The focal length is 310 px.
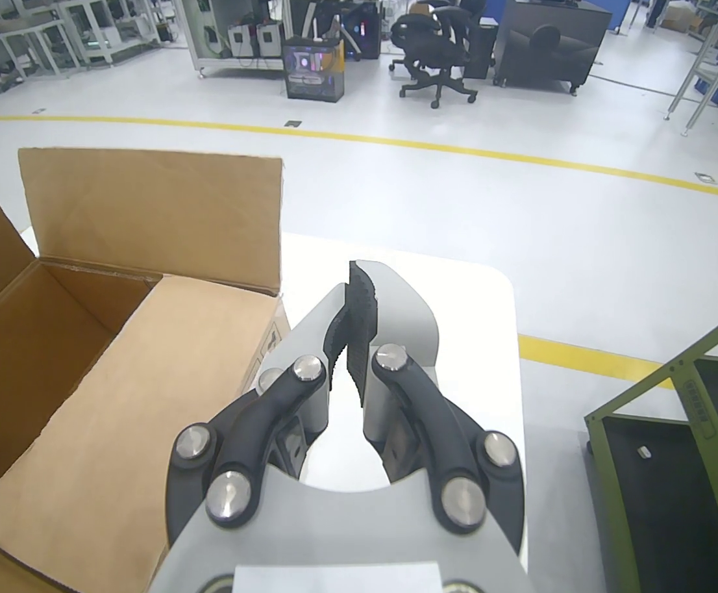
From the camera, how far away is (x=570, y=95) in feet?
8.83

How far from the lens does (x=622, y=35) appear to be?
425.7cm

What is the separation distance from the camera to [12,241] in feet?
0.94

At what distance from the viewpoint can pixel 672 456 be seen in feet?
2.59

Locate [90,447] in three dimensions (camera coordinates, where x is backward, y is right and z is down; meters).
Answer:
(-0.208, -0.189, 0.107)

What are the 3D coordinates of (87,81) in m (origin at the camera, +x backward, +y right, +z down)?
(-3.041, -2.972, -2.344)

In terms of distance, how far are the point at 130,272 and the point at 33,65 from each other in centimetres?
575.0

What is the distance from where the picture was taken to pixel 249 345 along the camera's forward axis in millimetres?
262

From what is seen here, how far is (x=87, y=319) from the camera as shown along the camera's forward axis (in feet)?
1.19

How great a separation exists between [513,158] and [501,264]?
1.01 meters

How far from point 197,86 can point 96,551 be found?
3.69m

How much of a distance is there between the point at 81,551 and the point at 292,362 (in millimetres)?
215

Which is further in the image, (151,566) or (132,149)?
(132,149)

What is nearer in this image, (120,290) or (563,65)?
(120,290)

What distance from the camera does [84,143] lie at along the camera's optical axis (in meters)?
2.12

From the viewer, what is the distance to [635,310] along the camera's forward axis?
4.044 feet

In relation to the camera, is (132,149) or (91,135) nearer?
(132,149)
